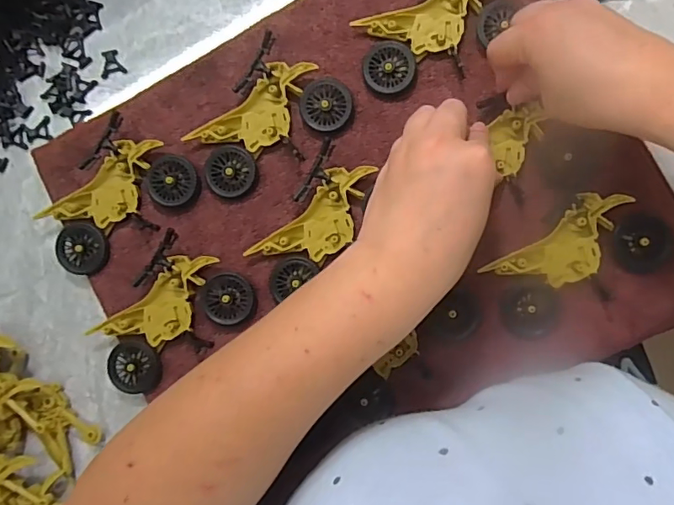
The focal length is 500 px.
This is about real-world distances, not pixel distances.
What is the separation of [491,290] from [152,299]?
0.239 meters

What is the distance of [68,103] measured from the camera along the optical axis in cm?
41.0

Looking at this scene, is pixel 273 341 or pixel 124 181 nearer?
pixel 273 341

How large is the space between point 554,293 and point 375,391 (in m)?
0.138

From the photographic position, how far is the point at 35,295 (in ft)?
1.347

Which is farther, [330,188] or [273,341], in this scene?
[330,188]

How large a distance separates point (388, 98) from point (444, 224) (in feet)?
0.459

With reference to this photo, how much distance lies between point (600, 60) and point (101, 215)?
346mm

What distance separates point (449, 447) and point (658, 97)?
0.675ft

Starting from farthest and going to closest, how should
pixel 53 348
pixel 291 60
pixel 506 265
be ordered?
1. pixel 53 348
2. pixel 291 60
3. pixel 506 265

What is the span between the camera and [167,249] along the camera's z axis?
370 mm

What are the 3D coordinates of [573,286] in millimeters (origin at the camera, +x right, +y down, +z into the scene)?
(158, 22, 319)

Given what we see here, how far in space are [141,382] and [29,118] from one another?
0.740 ft

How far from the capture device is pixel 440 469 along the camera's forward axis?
252mm

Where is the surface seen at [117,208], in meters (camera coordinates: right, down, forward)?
(-0.157, -0.033, 0.383)

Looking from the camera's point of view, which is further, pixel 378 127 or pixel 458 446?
pixel 378 127

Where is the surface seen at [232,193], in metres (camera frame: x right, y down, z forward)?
(-0.073, -0.044, 0.370)

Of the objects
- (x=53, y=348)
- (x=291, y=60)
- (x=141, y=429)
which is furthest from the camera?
(x=53, y=348)

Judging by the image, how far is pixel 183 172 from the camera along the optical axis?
0.375 m

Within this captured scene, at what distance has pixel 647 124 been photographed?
9.15 inches

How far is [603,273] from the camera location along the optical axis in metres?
0.314

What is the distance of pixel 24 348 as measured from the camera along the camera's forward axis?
0.404 metres

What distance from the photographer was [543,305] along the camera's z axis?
0.323 metres
